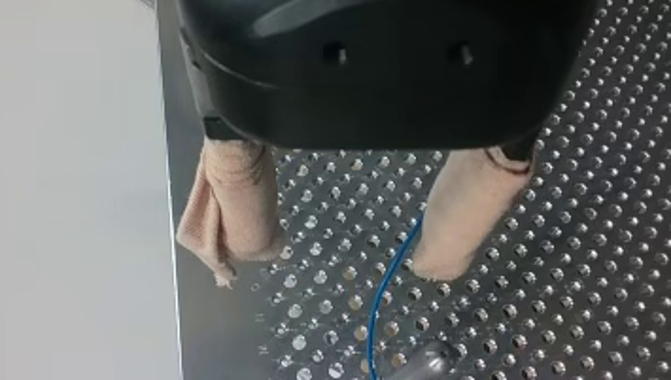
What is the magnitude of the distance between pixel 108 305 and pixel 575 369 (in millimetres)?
299

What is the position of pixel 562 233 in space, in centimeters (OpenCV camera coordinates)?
(16.0, 3.1, 40.9)

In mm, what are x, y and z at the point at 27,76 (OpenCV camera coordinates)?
(-231, -85, 429)

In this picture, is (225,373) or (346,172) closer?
(225,373)

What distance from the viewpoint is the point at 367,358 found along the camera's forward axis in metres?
0.355

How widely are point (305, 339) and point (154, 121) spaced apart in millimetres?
199

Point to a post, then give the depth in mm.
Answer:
[411, 379], 235 mm

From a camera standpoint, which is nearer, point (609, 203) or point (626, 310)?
point (626, 310)

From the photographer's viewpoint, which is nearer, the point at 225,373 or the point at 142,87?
the point at 225,373

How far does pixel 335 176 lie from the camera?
41.0cm

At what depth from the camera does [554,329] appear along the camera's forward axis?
0.378 m

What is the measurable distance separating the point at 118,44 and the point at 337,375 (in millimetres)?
316

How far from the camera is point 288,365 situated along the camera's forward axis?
351 millimetres

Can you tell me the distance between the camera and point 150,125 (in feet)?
1.397

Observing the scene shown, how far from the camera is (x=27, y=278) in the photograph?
36.1 centimetres

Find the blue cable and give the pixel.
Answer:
(375, 309)

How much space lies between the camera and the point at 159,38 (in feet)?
1.455

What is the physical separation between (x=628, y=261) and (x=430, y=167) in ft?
0.495

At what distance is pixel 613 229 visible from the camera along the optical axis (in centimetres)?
41.4
